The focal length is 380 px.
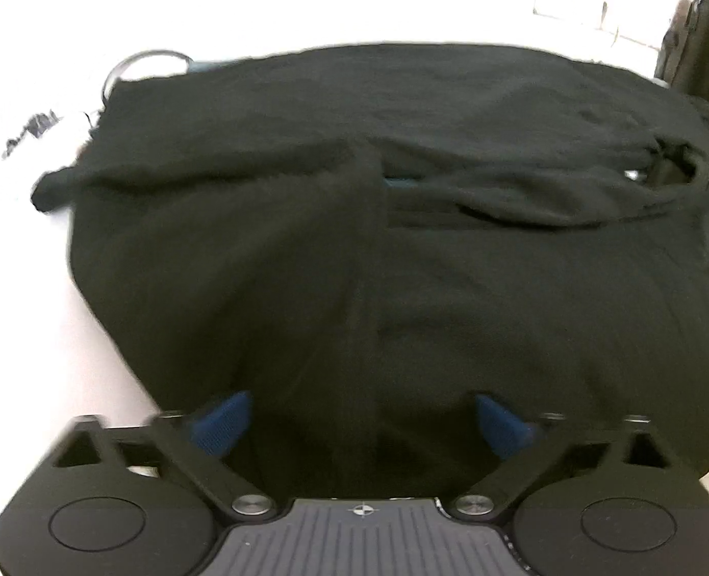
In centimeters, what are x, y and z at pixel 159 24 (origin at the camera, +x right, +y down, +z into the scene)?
(-24.7, -33.1, 34.3)

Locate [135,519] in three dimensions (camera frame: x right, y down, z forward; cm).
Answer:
(-3.8, 3.9, 4.8)

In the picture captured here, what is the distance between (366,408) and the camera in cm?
14.7

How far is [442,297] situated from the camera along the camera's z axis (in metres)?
0.178

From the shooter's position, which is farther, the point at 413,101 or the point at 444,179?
the point at 413,101

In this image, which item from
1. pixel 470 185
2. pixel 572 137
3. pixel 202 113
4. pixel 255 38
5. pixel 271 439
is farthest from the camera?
pixel 255 38

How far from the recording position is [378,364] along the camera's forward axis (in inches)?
6.32

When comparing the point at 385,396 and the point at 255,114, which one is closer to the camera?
the point at 385,396

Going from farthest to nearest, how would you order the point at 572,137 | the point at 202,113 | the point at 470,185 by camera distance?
the point at 202,113, the point at 572,137, the point at 470,185

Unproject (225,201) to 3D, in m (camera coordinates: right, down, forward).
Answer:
(-0.079, -0.053, 0.218)

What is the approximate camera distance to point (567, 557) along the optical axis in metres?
0.039

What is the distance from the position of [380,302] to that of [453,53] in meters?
0.336

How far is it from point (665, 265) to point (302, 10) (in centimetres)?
46.9

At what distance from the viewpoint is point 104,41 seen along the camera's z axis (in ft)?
1.092

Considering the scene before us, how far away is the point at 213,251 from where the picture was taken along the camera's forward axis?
0.632 feet

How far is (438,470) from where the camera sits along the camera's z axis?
136 millimetres

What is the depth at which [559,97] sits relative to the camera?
0.300 meters

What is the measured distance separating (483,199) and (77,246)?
0.262 metres

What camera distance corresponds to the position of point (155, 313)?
0.173 metres

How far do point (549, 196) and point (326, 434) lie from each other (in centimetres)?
18.3

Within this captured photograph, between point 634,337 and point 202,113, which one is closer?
point 634,337

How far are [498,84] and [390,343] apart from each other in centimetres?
28.9

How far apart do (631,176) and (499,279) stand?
0.630ft
